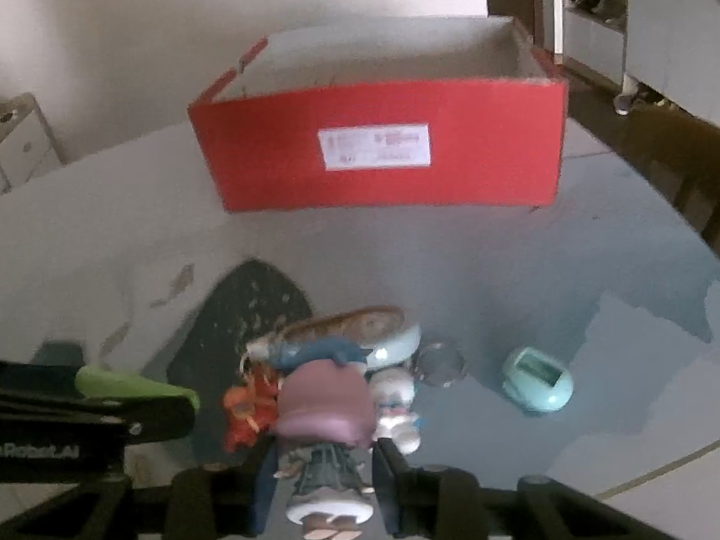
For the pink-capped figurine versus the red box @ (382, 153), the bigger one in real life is the red box.
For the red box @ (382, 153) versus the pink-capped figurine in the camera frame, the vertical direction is up.
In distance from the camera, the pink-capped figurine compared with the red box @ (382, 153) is closer.
